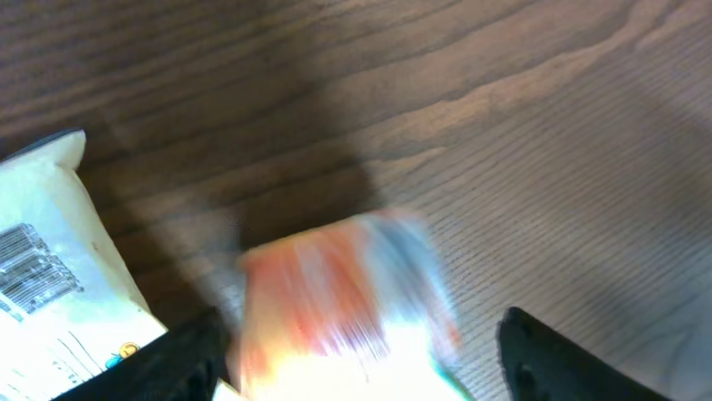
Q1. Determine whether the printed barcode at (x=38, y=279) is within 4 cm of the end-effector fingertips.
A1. No

